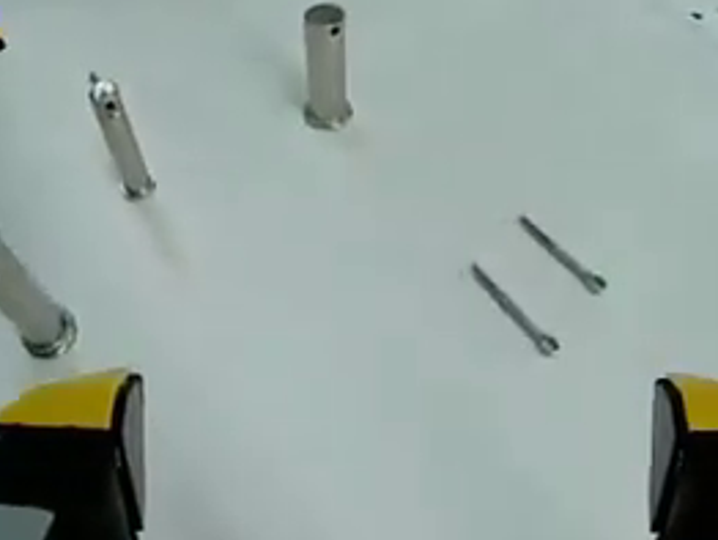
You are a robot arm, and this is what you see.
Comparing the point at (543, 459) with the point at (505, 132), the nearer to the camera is the point at (543, 459).
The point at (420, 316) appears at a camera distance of 24.0 centimetres.
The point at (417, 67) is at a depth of 33.1 centimetres.
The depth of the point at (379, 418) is 21.6 centimetres.
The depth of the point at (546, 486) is 19.9 centimetres.
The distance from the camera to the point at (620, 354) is 22.6 centimetres.
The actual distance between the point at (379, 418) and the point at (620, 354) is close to 10.2 centimetres.
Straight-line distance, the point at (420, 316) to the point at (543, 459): 7.7 centimetres.
